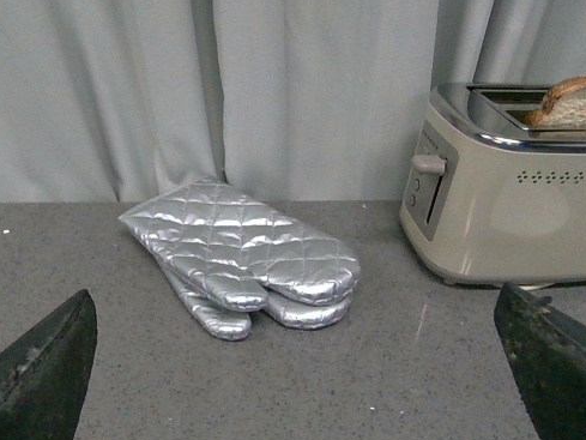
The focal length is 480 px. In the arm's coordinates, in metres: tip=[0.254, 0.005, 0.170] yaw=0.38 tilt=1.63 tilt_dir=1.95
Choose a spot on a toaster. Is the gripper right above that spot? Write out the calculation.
Toaster: at (511, 200)
Going straight down, the gripper lands: below the image
Gap right in the image ≈ 0.254 m
Gap up in the image ≈ 0.332 m
Image right, in the arm's axes = (cos(yaw), sin(yaw)) = (cos(0.38), sin(0.38)) = (0.929, 0.371)
Image up, in the arm's axes = (-sin(yaw), cos(yaw)) = (-0.371, 0.929)
Move = gap right × image right + gap up × image up = 0.254 × (0.929, 0.371) + 0.332 × (-0.371, 0.929) = (0.113, 0.403) m
Goal = tip + move = (0.254, 0.005) + (0.113, 0.403) = (0.367, 0.408) m
Distance to move = √(0.113² + 0.403²) = 0.419 m
Lined up (within 0.02 m)? 0.419 ≥ 0.02, so no
